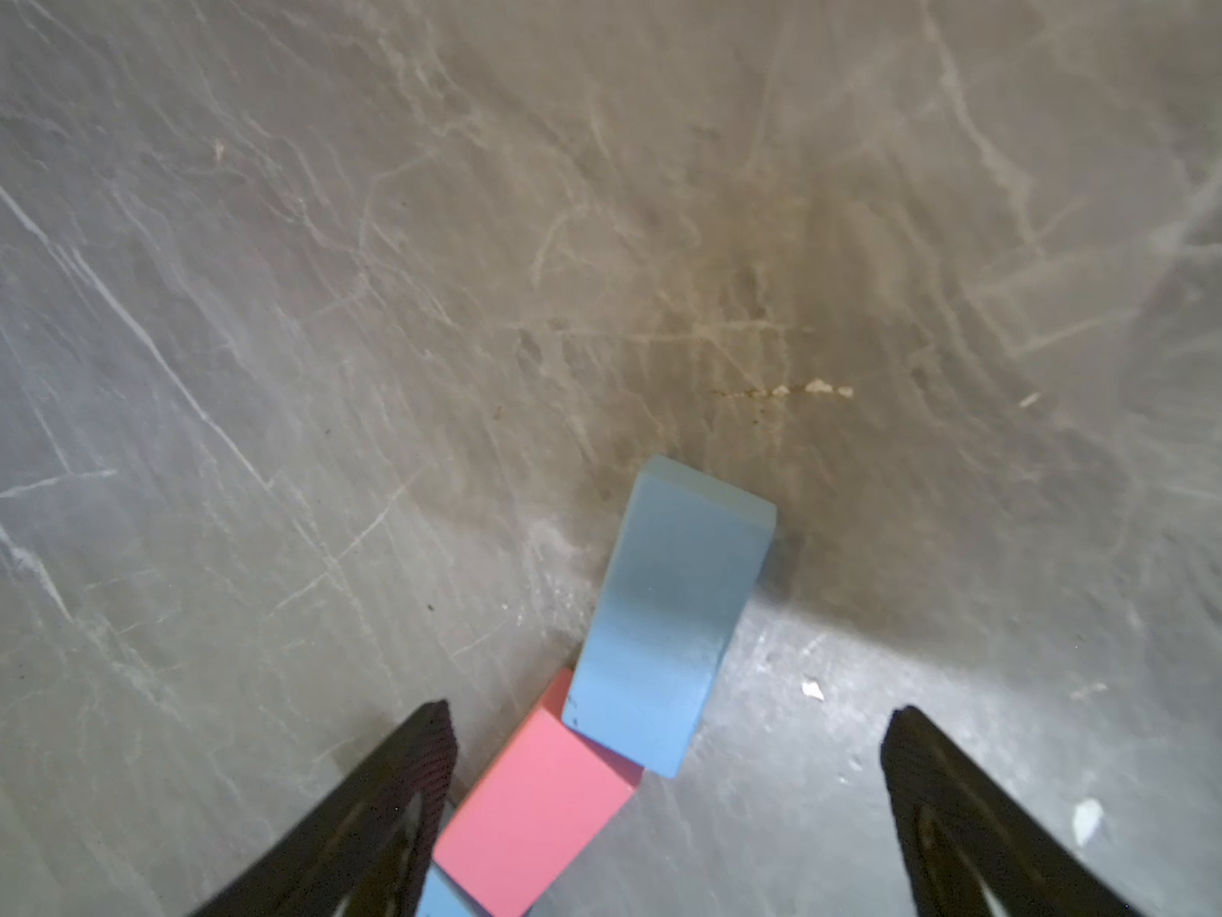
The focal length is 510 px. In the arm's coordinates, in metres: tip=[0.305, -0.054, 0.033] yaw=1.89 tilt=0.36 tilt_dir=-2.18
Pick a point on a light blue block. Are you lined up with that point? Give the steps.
Light blue block: at (670, 611)
Spot straight below the gripper: (672, 685)
Gap right in the picture: about 0.000 m
Gap up in the picture: about 0.016 m
Picture right, in the arm's axes = (cos(yaw), sin(yaw)) = (cos(1.89), sin(1.89)) = (-0.314, 0.949)
Picture up, in the arm's axes = (-sin(yaw), cos(yaw)) = (-0.949, -0.314)
Move = gap right * picture right + gap up * picture up = 0.000 * (-0.314, 0.949) + 0.016 * (-0.949, -0.314) = (-0.015, -0.005) m
Target = tip + move = (0.305, -0.054) + (-0.015, -0.005) = (0.290, -0.059) m
Length of the move = sqrt((-0.015)^2 + (-0.005)^2) = 0.016 m
Lined up (within 0.02 m)? 0.016 < 0.02, so yes
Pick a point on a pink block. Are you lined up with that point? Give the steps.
Pink block: at (531, 818)
Spot straight below the gripper: (672, 685)
Gap right in the picture: about -0.035 m
Gap up in the picture: about -0.040 m
Picture right, in the arm's axes = (cos(yaw), sin(yaw)) = (cos(1.89), sin(1.89)) = (-0.314, 0.949)
Picture up, in the arm's axes = (-sin(yaw), cos(yaw)) = (-0.949, -0.314)
Move = gap right * picture right + gap up * picture up = -0.035 * (-0.314, 0.949) + (-0.040) * (-0.949, -0.314) = (0.049, -0.021) m
Target = tip + move = (0.305, -0.054) + (0.049, -0.021) = (0.354, -0.075) m
Length of the move = sqrt(0.049^2 + (-0.021)^2) = 0.053 m
Lined up (within 0.02 m)? 0.053 >= 0.02, so no
